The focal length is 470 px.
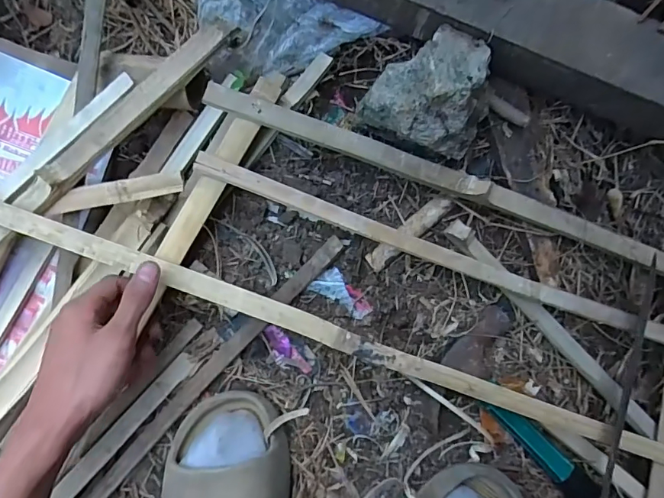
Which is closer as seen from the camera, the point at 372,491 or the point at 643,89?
the point at 643,89

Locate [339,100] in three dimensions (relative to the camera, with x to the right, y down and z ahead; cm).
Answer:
(0.7, -15.1, 47.6)

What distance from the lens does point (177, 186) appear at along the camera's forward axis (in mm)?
419

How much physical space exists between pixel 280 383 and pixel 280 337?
4.4 cm

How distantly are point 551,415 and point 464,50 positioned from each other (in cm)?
32.7

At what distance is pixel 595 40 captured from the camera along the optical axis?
372 millimetres

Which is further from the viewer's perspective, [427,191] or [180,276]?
[427,191]

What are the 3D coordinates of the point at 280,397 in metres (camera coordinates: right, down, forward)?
(-0.050, 0.143, 0.452)

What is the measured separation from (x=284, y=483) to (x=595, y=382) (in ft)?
1.031

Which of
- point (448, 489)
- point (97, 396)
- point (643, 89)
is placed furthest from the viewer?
point (448, 489)

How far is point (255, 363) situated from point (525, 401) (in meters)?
0.253

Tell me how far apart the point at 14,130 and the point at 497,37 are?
0.455 meters

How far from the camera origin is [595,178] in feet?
1.491

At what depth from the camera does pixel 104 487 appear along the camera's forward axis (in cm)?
45.4

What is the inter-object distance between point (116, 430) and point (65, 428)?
14.8 cm

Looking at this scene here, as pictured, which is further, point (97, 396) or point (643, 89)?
point (643, 89)

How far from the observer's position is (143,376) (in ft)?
1.495

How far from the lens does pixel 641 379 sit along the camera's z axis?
1.605 ft

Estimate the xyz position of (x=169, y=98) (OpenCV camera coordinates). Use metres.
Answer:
(-0.143, -0.132, 0.410)

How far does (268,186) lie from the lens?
410 mm

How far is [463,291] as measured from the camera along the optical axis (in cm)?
45.8

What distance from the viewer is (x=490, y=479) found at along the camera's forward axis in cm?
41.9

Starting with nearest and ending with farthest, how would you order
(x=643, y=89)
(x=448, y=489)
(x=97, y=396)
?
(x=97, y=396) < (x=643, y=89) < (x=448, y=489)
